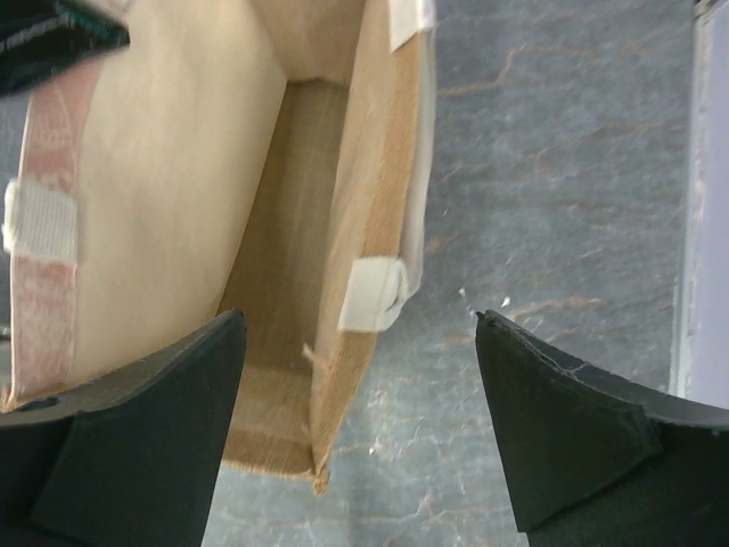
- lens-to-spot at pixel <694, 105> distance (metres): 0.496
- farthest of the spot at pixel <165, 90> and the spot at pixel <320, 157>: spot at pixel <320, 157>
- range to the spot at pixel <458, 434> (metres): 0.452
- depth to the spot at pixel <283, 441> (metres): 0.211
- distance camera to the spot at pixel <643, 76> (metres): 0.497
- the spot at pixel <573, 108> range from camera (metres): 0.490
- the spot at pixel <694, 105> ↔ the spot at pixel <643, 76> distance (metres): 0.066
